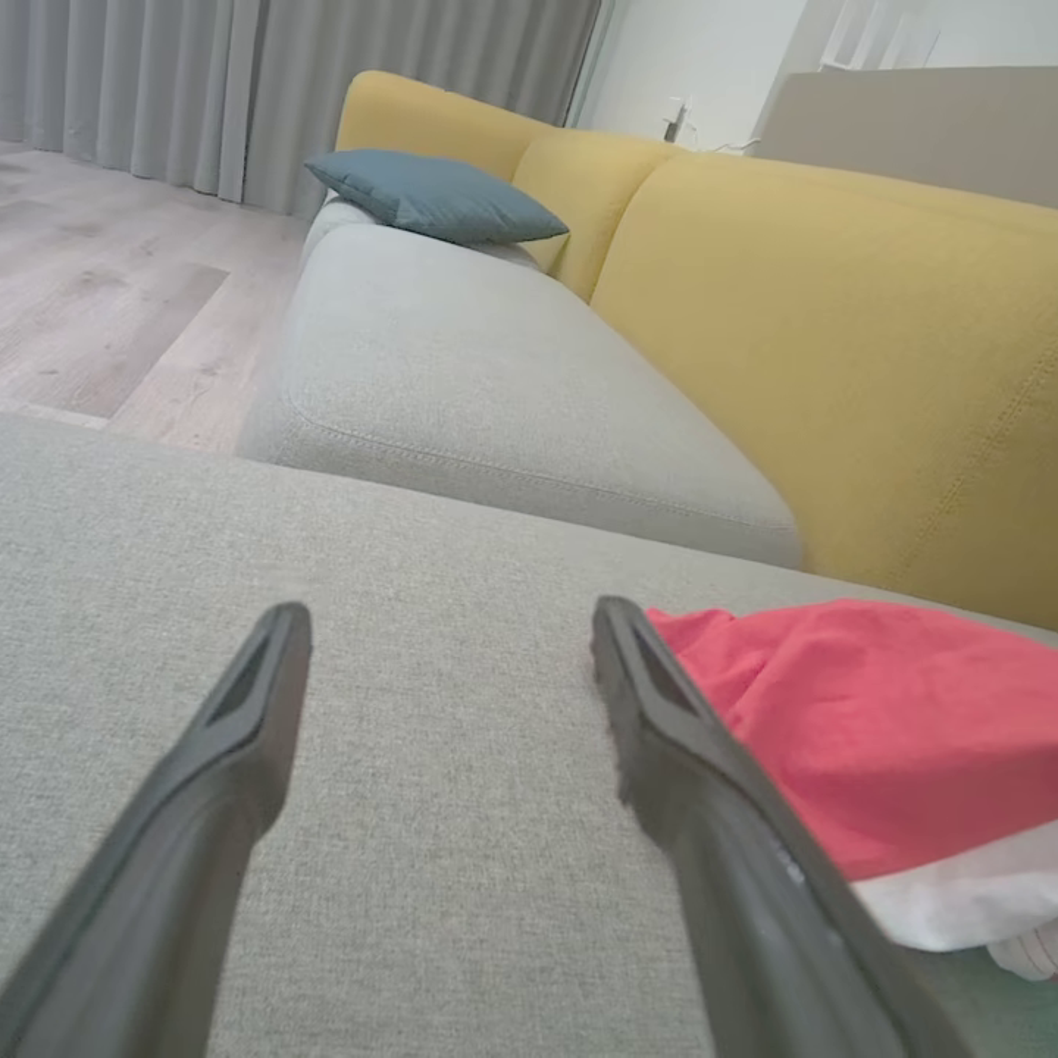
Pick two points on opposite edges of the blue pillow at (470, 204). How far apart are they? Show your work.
Real size ≈ 63.2 cm
Edges: (310, 169), (564, 225)
Size in pixels = sqrt((564 - 310)^2 + (225 - 169)^2) = 260 px
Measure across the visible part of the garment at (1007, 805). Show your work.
Real size ≈ 10.2 cm
Edges: (967, 947), (1051, 649)
Size in pixels = sqrt((1051 - 967)^2 + (947 - 649)^2) = 310 px
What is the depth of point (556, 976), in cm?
20.3
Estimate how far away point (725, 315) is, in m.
1.03
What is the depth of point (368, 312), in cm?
83.3
